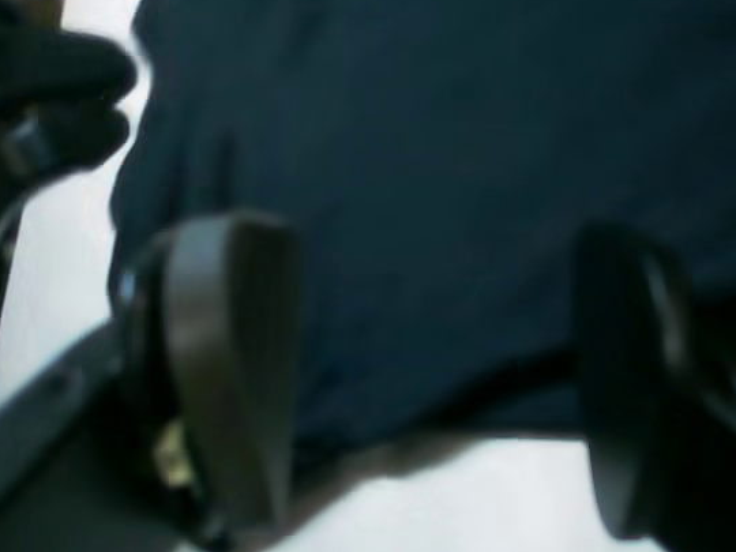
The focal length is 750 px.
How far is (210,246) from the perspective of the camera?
9.0cm

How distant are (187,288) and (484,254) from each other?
0.460 ft

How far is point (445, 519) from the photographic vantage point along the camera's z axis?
21.1 cm

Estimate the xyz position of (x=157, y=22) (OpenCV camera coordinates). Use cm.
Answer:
(-12.7, -15.4, 48.3)

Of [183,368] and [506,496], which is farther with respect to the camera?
[506,496]

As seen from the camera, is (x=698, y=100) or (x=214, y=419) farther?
(x=698, y=100)

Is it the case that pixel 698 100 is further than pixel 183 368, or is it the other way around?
pixel 698 100

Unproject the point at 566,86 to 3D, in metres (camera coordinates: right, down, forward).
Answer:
(0.056, -0.053, 0.209)

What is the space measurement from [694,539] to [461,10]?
212 mm

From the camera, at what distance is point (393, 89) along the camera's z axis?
0.274m

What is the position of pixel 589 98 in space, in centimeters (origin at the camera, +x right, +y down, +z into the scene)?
(6.0, -4.7, 20.1)

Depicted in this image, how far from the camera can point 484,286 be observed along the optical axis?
0.695 feet

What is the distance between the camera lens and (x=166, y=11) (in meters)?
0.475

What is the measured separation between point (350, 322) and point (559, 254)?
0.278ft

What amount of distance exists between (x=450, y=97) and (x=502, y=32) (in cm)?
2.6

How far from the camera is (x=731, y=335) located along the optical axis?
0.267 ft

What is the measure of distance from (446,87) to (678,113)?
90 millimetres

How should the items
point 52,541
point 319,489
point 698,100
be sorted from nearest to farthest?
point 52,541 → point 698,100 → point 319,489

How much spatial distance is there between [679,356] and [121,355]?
0.205 ft

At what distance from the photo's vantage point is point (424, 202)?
0.793 feet

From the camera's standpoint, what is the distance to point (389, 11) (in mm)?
290

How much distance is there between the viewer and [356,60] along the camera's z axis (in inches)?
11.78

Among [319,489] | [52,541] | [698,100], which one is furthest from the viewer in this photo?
[319,489]
